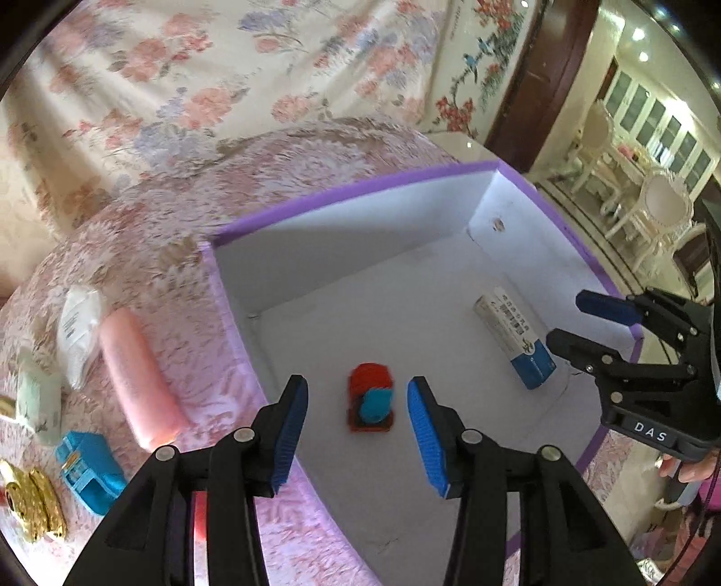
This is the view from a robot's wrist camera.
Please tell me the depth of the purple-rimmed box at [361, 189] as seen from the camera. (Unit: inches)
7.5 inches
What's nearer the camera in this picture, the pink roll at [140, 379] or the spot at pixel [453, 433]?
the spot at pixel [453, 433]
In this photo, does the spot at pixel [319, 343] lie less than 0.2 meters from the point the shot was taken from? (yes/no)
no
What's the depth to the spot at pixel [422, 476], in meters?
0.198 meters
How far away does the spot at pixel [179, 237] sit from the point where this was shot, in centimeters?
29.6 centimeters
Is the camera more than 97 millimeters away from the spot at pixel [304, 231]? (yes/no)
yes
